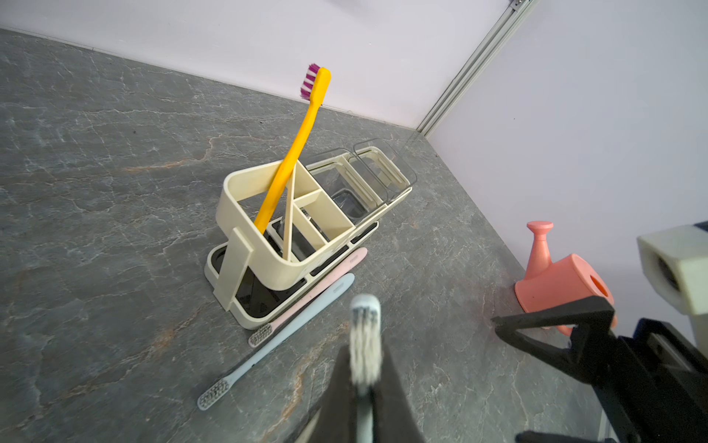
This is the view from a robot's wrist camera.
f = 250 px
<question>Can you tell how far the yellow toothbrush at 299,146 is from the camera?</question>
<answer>0.198 metres</answer>
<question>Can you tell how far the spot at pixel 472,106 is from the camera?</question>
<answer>0.718 metres</answer>
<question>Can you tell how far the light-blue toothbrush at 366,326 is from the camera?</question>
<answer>0.075 metres</answer>
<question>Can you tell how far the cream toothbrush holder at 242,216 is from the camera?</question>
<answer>0.158 metres</answer>
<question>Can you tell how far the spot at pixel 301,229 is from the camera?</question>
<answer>0.188 metres</answer>
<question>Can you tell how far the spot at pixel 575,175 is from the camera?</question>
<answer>0.574 metres</answer>
